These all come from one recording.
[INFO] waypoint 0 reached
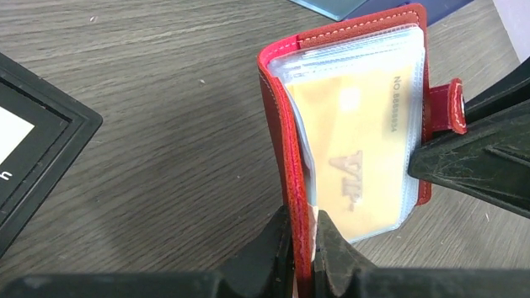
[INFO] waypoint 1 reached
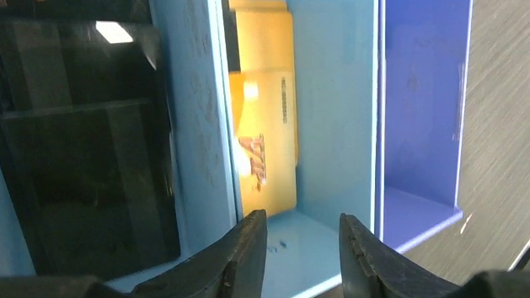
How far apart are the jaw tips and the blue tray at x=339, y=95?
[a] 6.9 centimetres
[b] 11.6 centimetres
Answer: [a] 6.9 centimetres
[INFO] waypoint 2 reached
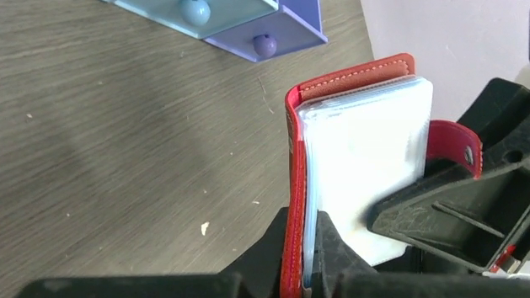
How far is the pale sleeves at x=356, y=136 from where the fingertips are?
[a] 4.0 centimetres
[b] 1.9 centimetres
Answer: [a] 4.0 centimetres
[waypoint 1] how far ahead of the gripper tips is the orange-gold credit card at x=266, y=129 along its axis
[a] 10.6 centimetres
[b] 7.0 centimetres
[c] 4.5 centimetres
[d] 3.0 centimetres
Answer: [b] 7.0 centimetres
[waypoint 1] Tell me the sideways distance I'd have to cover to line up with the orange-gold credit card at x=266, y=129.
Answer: 2.0 centimetres left.
